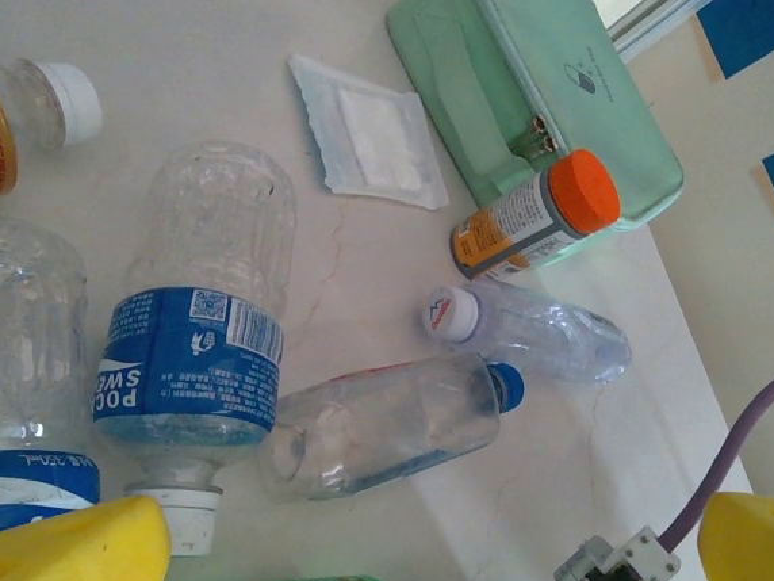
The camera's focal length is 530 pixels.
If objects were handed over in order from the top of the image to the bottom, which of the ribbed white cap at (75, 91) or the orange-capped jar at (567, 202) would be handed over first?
the ribbed white cap
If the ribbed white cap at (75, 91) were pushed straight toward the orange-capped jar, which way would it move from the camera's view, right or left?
right
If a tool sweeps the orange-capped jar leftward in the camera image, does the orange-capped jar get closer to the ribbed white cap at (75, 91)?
yes
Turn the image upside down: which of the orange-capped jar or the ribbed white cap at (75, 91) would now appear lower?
the ribbed white cap
